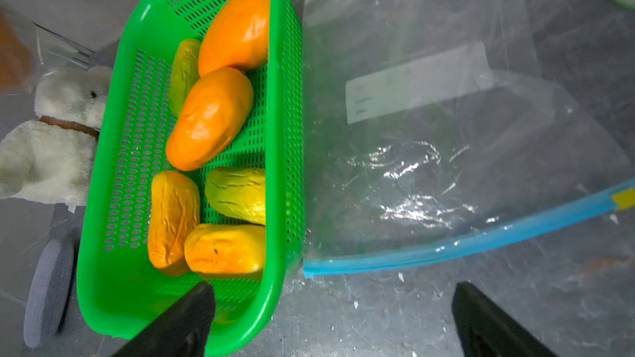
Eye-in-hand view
how far is the hand from the green basket at (281, 46) at the finger tips
A) 178 mm
B) 87 mm
=> A) 178 mm
